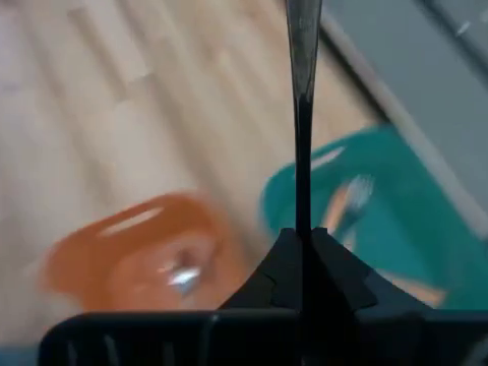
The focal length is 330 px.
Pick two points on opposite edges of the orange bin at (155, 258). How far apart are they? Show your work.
True size ≈ 21.4 cm
Edge pixels: (50, 254), (242, 249)
Size in the image = √((242 − 50)² + (254 − 249)²) = 192 px
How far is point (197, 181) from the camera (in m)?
0.466
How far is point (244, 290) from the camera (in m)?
0.066
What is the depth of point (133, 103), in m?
0.496
